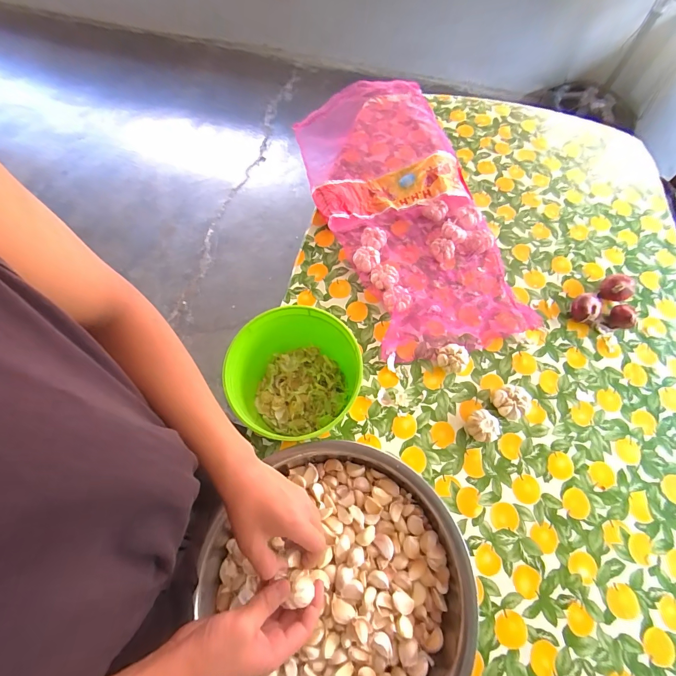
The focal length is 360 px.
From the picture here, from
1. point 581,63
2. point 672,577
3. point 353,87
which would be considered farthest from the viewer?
point 581,63

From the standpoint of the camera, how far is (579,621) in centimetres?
55.3

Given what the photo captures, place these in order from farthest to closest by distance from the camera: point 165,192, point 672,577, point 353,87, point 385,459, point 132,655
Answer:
1. point 165,192
2. point 353,87
3. point 672,577
4. point 385,459
5. point 132,655

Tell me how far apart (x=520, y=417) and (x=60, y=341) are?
0.69 meters

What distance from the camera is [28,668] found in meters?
0.19

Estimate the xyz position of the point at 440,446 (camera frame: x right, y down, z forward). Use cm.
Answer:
(19.0, 20.1, 66.0)

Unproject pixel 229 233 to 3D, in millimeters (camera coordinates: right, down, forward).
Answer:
(-513, -493, 1690)

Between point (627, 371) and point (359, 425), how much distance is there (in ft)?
1.82

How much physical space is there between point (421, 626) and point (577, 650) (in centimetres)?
26.6

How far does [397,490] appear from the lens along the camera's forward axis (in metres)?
0.54

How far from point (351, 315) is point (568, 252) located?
0.53m

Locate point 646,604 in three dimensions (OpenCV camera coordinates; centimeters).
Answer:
(48.6, 42.0, 56.3)

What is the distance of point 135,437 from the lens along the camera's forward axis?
26.0cm

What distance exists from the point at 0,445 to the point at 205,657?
0.30 meters

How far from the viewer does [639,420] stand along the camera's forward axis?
2.226 feet

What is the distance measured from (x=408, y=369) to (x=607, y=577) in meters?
0.46

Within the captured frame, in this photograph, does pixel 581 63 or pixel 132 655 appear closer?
pixel 132 655

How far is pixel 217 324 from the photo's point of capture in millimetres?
1525

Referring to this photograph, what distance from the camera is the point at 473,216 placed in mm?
855

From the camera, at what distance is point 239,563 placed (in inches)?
20.19

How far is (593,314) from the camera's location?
0.73 m

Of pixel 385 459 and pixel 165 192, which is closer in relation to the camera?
pixel 385 459

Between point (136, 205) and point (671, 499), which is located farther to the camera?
point (136, 205)
